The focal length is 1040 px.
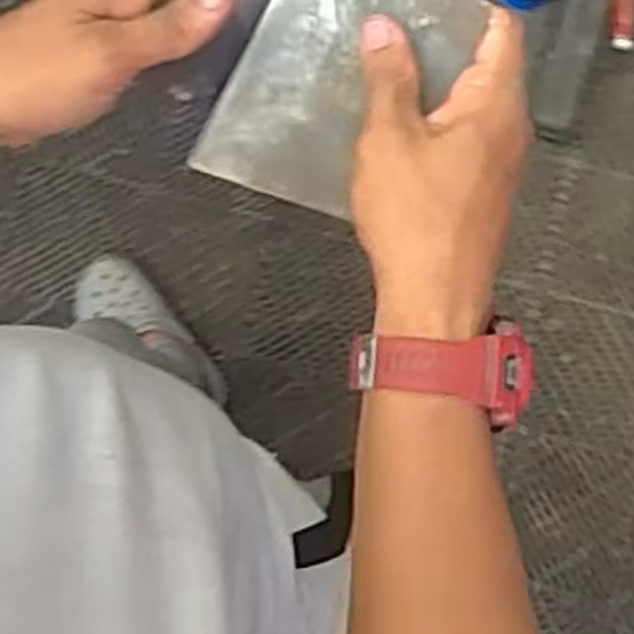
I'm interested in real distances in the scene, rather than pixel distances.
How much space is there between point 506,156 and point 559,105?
3.776 ft

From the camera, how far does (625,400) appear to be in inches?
59.58

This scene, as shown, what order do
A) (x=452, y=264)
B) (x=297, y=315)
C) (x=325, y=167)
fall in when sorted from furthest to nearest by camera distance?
(x=297, y=315) > (x=325, y=167) > (x=452, y=264)

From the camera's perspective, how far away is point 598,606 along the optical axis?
4.881ft

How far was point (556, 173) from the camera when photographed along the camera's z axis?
1.544 m

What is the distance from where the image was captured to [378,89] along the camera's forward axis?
17.60 inches

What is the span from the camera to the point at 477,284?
1.416 feet

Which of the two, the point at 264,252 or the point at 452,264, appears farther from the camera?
the point at 264,252

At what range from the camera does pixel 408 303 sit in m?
0.424

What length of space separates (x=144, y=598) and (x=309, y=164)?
0.205m

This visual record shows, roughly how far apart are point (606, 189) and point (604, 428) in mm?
352

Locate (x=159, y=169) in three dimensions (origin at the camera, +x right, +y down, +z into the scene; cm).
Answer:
(-23.9, -22.8, 160.9)

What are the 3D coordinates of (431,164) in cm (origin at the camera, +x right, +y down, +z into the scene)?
(4.7, -6.3, 42.4)

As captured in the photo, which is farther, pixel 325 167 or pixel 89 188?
pixel 89 188

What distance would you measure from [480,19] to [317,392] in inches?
43.96

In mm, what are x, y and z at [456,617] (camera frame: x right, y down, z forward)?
(53, 110, 403)

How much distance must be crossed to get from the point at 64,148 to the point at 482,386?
1307 millimetres

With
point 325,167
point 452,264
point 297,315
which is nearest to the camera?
point 452,264

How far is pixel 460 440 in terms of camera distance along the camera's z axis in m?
0.415

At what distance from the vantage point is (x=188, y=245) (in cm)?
161.1

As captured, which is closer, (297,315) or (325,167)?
(325,167)

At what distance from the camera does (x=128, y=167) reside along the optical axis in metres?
1.617

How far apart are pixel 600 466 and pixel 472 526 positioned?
45.63 inches
